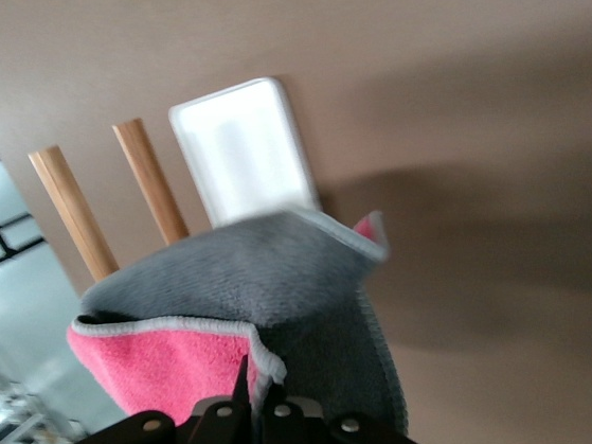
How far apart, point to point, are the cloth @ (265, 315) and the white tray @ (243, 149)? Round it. 18 centimetres.
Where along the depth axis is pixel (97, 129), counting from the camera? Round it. 39 centimetres.
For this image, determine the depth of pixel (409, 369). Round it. 32 centimetres.
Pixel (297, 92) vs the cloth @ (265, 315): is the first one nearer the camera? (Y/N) N.
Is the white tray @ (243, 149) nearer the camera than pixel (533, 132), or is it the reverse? Pixel (533, 132).
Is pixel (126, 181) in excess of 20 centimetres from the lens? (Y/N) Y.
